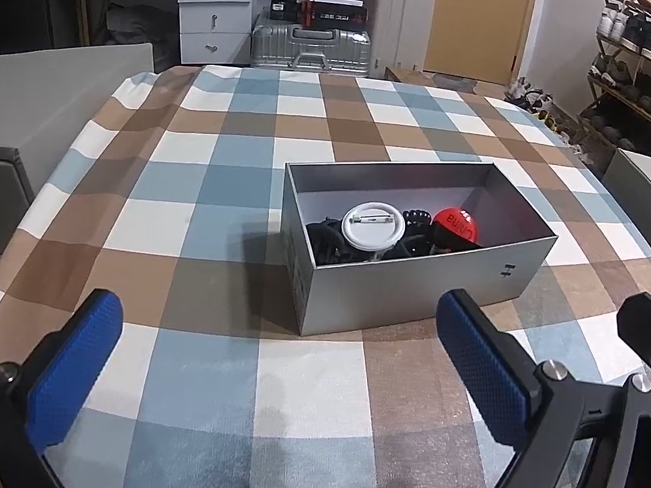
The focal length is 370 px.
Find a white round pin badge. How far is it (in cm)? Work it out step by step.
Location: (366, 225)
Edge pixels: (343, 216), (402, 237)
Apparent size = √((402 − 343)² + (237 − 216)²) = 63 px
Actual size ≈ 4.2 cm
Depth = focal length × actual size ÷ apparent size = 370 × 4.2 ÷ 63 = 24.7 cm
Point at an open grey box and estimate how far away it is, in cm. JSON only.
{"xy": [423, 296], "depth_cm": 20.8}
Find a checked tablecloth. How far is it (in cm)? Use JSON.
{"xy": [219, 164], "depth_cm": 36.3}
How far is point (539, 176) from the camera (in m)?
0.388
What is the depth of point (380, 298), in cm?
20.0
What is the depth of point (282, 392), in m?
0.183
